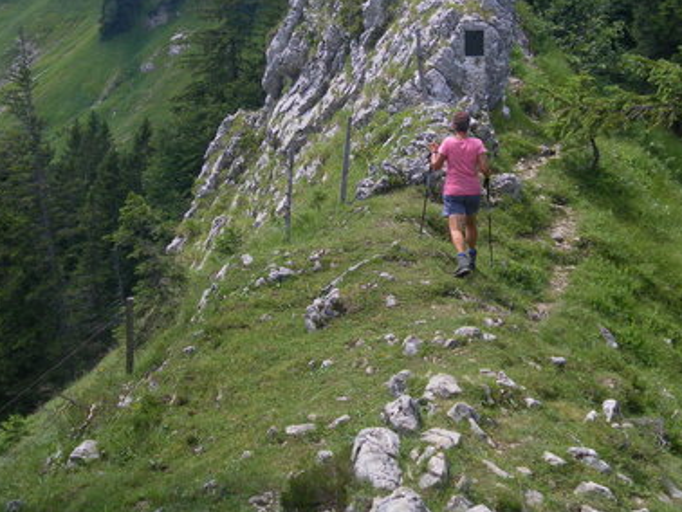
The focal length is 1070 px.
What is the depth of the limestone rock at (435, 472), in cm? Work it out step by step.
Edges: (435, 450), (435, 487)
Physical size ≈ 18.9 cm
Size in pixels = 487 - 450 = 37 px
Distance = focal length * physical size / size in pixels = 1070 * 18.9 / 37 = 546.6 cm
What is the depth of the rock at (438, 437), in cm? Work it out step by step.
Edges: (421, 434), (460, 442)
Physical size ≈ 21.2 cm
Size in pixels = sqrt((460 - 421)^2 + (442 - 434)^2) = 40 px
Distance = focal length * physical size / size in pixels = 1070 * 21.2 / 40 = 567.1 cm
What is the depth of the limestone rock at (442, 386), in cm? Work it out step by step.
Edges: (424, 390), (462, 390)
Physical size ≈ 23.1 cm
Size in pixels = 462 - 424 = 38 px
Distance = focal length * physical size / size in pixels = 1070 * 23.1 / 38 = 650.4 cm
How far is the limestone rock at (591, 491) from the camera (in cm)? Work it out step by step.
Edges: (574, 490), (614, 496)
Physical size ≈ 19.7 cm
Size in pixels = sqrt((614 - 574)^2 + (496 - 490)^2) = 40 px
Distance = focal length * physical size / size in pixels = 1070 * 19.7 / 40 = 527.0 cm
